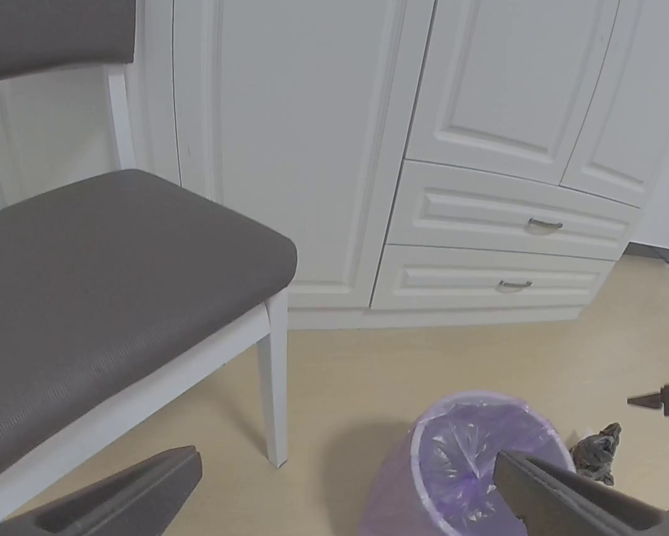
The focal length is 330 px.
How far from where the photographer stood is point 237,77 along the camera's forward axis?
0.466 meters

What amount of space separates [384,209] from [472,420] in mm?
412

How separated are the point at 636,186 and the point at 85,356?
1.131 metres

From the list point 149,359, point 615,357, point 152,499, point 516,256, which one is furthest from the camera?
point 615,357

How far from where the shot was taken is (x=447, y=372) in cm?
73.9

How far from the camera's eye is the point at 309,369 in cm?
70.8

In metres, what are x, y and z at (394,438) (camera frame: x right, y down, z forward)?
(0.118, 0.334, 0.583)

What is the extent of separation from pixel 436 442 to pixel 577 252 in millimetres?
728

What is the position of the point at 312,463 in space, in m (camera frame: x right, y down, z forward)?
(-0.042, 0.349, 0.524)

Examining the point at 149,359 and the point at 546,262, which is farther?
the point at 546,262

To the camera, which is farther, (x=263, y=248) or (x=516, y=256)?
(x=516, y=256)

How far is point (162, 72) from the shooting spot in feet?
1.439

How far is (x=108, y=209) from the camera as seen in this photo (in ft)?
1.044

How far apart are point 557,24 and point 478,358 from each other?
0.775 metres

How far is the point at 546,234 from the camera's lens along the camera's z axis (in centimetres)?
72.6

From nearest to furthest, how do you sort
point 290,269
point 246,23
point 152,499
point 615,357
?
point 152,499 < point 290,269 < point 246,23 < point 615,357

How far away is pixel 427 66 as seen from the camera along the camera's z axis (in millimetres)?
491

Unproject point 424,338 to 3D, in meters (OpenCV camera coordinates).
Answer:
(0.240, 0.185, 0.834)

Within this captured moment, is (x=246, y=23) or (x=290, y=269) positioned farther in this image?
(x=246, y=23)

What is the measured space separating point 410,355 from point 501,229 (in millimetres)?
374

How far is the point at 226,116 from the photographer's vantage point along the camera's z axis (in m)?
0.498

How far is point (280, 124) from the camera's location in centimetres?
52.0

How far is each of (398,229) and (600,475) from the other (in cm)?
65.5
